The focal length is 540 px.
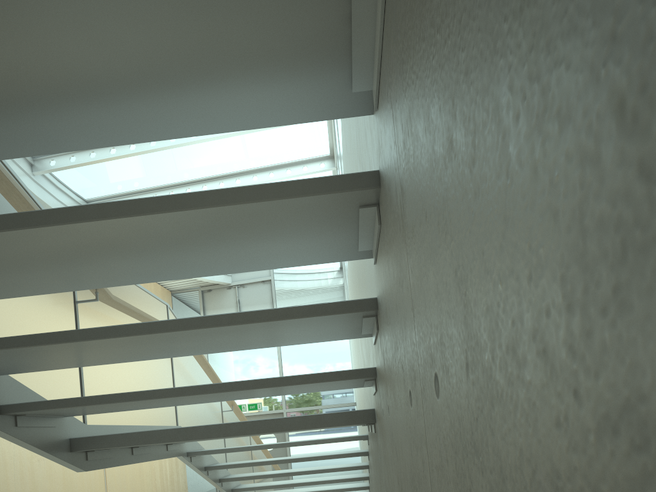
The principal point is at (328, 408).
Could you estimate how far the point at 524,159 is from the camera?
29cm

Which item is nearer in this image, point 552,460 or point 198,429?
point 552,460

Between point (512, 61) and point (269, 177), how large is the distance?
1008cm

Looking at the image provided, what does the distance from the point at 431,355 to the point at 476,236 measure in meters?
0.29

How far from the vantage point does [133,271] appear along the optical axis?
5.06 feet

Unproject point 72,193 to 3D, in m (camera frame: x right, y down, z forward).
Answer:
(-4.31, -3.64, 9.17)

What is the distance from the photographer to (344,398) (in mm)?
14467

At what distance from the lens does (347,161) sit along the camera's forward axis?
9.92 ft

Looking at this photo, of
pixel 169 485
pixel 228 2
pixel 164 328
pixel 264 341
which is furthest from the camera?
pixel 169 485

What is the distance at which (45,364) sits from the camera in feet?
6.62

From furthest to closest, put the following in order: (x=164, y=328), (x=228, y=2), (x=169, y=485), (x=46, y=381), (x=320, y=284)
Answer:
(x=320, y=284), (x=169, y=485), (x=46, y=381), (x=164, y=328), (x=228, y=2)

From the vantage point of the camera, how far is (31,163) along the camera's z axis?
7915 mm

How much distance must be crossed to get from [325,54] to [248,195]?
1.04ft

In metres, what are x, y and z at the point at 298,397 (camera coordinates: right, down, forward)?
(-0.78, -0.30, 14.52)

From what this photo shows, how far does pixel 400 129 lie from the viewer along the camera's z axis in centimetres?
77

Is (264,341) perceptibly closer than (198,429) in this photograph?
Yes

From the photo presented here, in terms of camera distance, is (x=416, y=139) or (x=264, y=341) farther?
(x=264, y=341)

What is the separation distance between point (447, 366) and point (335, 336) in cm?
145

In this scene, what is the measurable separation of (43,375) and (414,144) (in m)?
2.39

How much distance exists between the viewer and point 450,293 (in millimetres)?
529

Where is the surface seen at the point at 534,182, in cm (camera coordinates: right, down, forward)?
(11, -12, 28)

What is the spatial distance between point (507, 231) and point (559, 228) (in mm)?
80

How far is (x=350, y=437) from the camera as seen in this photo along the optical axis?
14.6 ft
